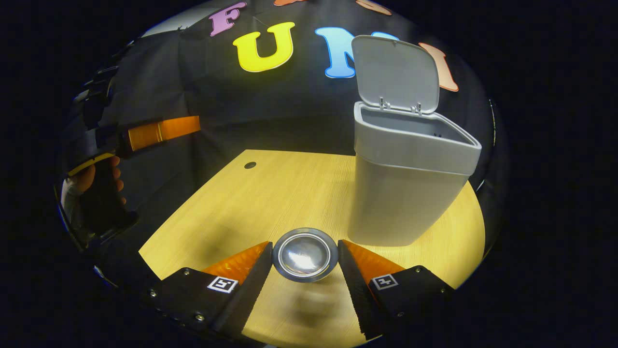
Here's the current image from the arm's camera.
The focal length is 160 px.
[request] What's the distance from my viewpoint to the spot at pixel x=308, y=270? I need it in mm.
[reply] 113
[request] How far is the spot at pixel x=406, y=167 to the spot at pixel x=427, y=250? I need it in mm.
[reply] 287
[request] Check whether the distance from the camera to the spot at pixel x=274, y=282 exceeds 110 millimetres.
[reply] yes
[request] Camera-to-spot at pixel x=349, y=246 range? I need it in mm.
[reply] 129
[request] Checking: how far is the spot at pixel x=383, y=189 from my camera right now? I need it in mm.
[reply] 186
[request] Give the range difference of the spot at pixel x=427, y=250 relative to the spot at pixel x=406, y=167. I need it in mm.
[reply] 92
